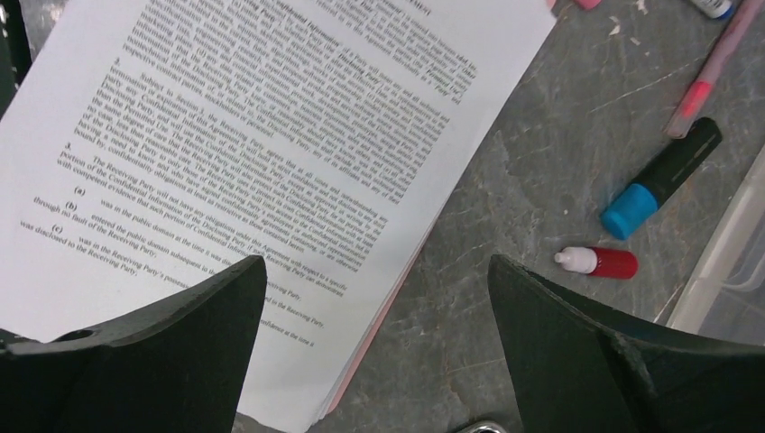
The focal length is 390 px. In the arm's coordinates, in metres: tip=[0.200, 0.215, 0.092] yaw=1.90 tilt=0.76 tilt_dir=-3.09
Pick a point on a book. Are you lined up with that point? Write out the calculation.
Book: pixel (229, 130)
Going straight down, the gripper lands at: (342, 223)
Offset right in the image ≈ -0.059 m
Offset up in the image ≈ 0.053 m
Image right, in the arm's axes = (cos(yaw), sin(yaw)) = (cos(1.90), sin(1.90)) = (-0.323, 0.946)
Image up, in the arm's axes = (-sin(yaw), cos(yaw)) = (-0.946, -0.323)
Move = offset right × image right + offset up × image up = -0.059 × (-0.323, 0.946) + 0.053 × (-0.946, -0.323) = (-0.031, -0.073) m
Goal = tip + move = (0.200, 0.215) + (-0.031, -0.073) = (0.169, 0.142) m
Distance to move = √((-0.031)² + (-0.073)²) = 0.079 m
Lined up (within 0.02 m)? 0.079 ≥ 0.02, so no
